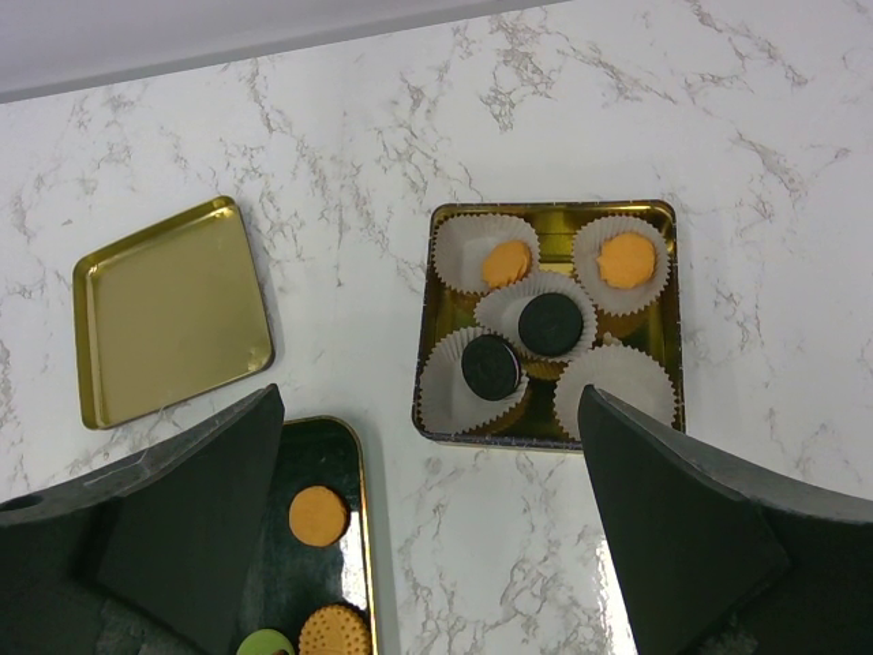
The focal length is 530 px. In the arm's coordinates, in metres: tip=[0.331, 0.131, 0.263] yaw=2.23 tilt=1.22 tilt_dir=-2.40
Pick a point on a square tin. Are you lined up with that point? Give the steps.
Square tin: pixel (423, 355)
Spot straight below the gripper: (504, 475)
Error right in the picture ≈ -0.048 m
Error up in the picture ≈ 0.077 m
Picture right, in the arm's axes = (cos(yaw), sin(yaw)) = (cos(2.23), sin(2.23)) = (-0.612, 0.790)
Picture up, in the arm's axes = (-sin(yaw), cos(yaw)) = (-0.790, -0.612)
Move = error right · picture right + error up · picture up = -0.048 · (-0.612, 0.790) + 0.077 · (-0.790, -0.612) = (-0.031, -0.085) m
Goal = tip + move = (0.331, 0.131) + (-0.031, -0.085) = (0.300, 0.046) m
Distance to move = √((-0.031)² + (-0.085)²) = 0.090 m
Lined up (within 0.02 m)? 0.090 ≥ 0.02, so no
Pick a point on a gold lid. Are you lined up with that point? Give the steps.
Gold lid: pixel (171, 311)
Spot straight below the gripper: (504, 475)
Error right in the picture ≈ -0.290 m
Error up in the picture ≈ 0.148 m
Picture right, in the arm's axes = (cos(yaw), sin(yaw)) = (cos(2.23), sin(2.23)) = (-0.612, 0.790)
Picture up, in the arm's axes = (-sin(yaw), cos(yaw)) = (-0.790, -0.612)
Move = error right · picture right + error up · picture up = -0.290 · (-0.612, 0.790) + 0.148 · (-0.790, -0.612) = (0.061, -0.320) m
Goal = tip + move = (0.331, 0.131) + (0.061, -0.320) = (0.392, -0.189) m
Distance to move = √(0.061² + (-0.320)²) = 0.326 m
Lined up (within 0.02 m)? 0.326 ≥ 0.02, so no
